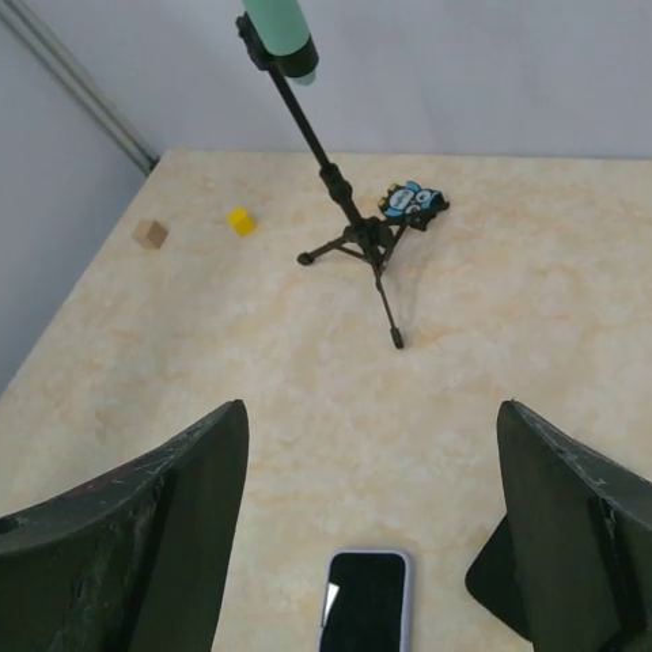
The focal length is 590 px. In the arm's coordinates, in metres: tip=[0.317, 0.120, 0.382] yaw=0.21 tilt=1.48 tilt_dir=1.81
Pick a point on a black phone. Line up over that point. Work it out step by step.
Black phone: at (366, 610)
Going straight down, the gripper lands at: (539, 626)
Gap right in the picture ≈ -0.136 m
Gap up in the picture ≈ 0.018 m
Picture right, in the arm's axes = (cos(yaw), sin(yaw)) = (cos(0.21), sin(0.21)) = (0.978, 0.208)
Picture up, in the arm's axes = (-sin(yaw), cos(yaw)) = (-0.208, 0.978)
Move = gap right × picture right + gap up × picture up = -0.136 × (0.978, 0.208) + 0.018 × (-0.208, 0.978) = (-0.137, -0.011) m
New position = tip + move = (0.317, 0.120) + (-0.137, -0.011) = (0.180, 0.109) m
Distance to move = √((-0.137)² + (-0.011)²) = 0.137 m
Already lined up (within 0.02 m)? 0.137 ≥ 0.02, so no
